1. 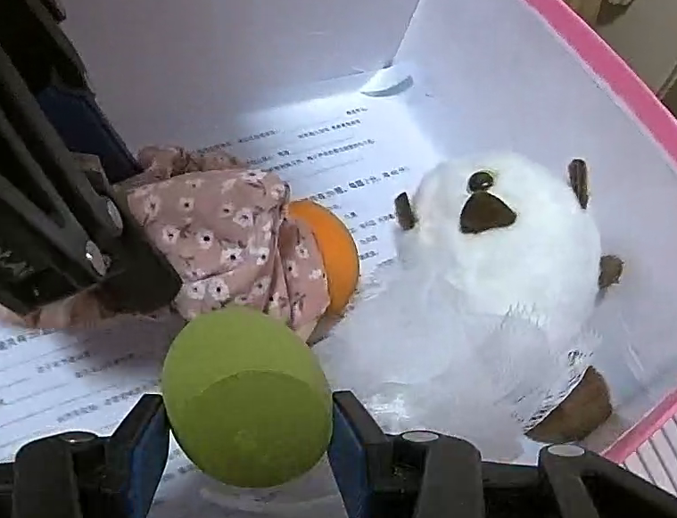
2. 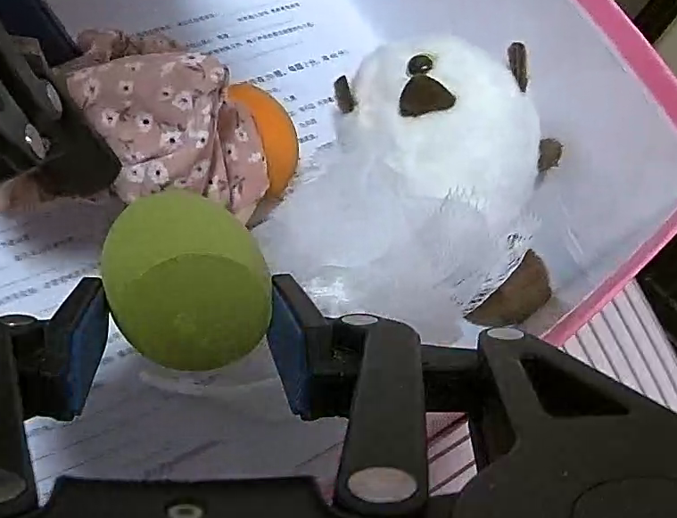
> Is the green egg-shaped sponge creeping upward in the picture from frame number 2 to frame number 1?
No
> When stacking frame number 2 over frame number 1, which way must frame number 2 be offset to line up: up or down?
Down
